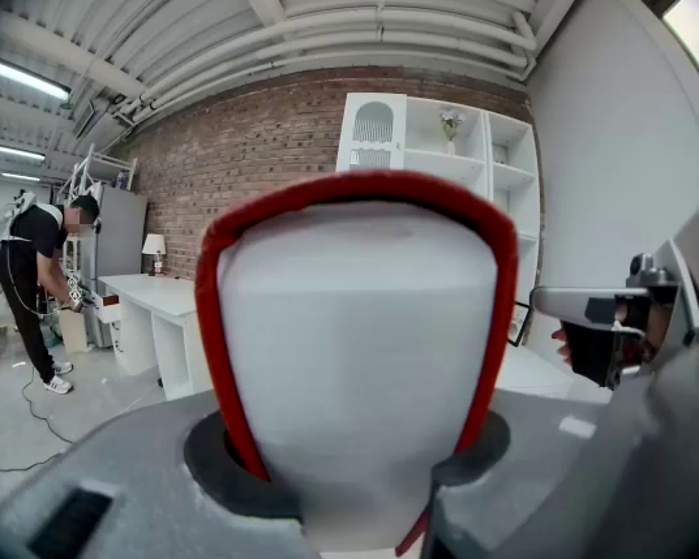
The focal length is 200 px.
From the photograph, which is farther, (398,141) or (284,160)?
(284,160)

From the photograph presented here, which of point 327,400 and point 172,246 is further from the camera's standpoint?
point 172,246

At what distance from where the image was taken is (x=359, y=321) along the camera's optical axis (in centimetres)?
4.4

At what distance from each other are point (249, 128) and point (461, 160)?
59.50 inches

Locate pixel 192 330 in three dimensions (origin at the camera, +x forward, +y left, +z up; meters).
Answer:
(0.824, 0.791, -0.258)

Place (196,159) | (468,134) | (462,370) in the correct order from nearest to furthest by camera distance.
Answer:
1. (462,370)
2. (468,134)
3. (196,159)

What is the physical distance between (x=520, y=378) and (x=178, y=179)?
270.4cm

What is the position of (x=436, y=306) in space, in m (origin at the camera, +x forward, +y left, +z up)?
(0.044, -0.020, -0.006)

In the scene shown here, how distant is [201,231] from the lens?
1.345 metres

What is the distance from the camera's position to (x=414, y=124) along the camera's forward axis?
36.52 inches

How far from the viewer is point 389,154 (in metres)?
0.794

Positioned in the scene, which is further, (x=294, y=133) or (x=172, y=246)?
(x=172, y=246)

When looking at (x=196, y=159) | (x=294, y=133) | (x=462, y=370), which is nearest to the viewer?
(x=462, y=370)

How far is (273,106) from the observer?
117.3cm

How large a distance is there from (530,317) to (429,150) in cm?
105.3

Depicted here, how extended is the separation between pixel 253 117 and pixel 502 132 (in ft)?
5.822

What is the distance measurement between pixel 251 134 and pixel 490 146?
159.4 centimetres

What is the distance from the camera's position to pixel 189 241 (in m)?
1.372

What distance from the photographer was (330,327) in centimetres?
4.5

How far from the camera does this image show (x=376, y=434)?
0.051 m

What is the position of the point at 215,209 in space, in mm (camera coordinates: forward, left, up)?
(1308, 1036, 546)

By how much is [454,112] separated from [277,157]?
113.3 cm

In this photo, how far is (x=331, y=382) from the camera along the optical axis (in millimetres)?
47
